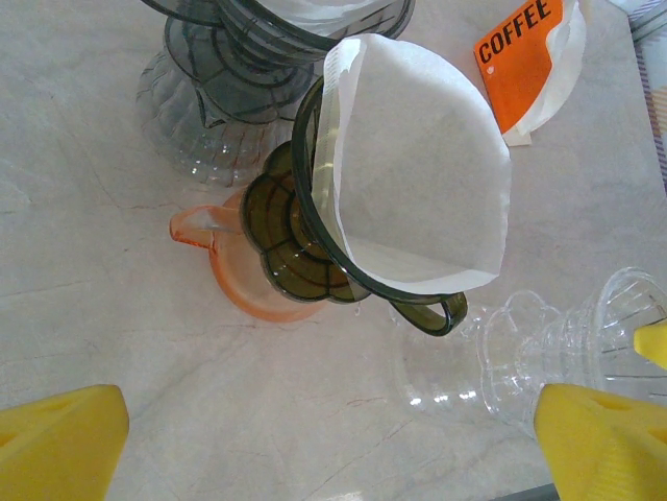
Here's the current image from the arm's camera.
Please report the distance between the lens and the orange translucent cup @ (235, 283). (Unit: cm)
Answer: 28.5cm from the camera.
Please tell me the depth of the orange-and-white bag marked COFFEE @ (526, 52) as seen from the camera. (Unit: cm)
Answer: 42.8cm.
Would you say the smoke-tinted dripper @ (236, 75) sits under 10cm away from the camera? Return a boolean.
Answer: False
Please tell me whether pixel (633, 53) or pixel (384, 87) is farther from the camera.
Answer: Pixel (633, 53) is further.
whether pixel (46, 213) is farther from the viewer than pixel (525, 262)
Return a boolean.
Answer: False
